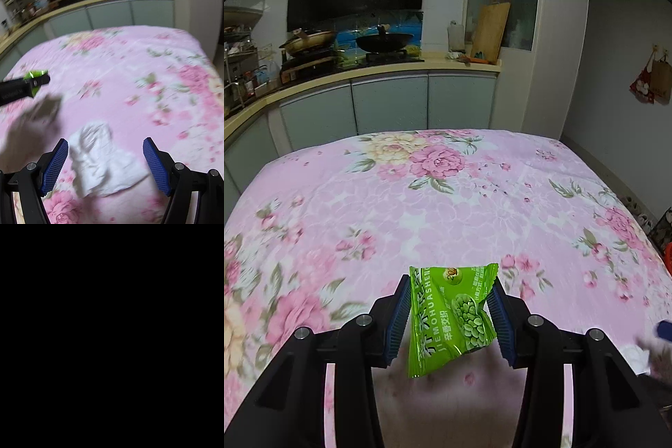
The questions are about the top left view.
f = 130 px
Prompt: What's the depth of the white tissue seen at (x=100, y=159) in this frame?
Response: 15.5 cm

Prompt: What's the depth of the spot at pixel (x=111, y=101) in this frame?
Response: 21.2 cm

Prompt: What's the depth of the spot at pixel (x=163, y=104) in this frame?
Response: 19.0 cm

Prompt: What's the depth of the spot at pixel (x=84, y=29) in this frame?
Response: 98.1 cm

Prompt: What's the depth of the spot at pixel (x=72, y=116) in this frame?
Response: 21.0 cm

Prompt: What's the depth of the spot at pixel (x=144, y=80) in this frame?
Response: 22.4 cm

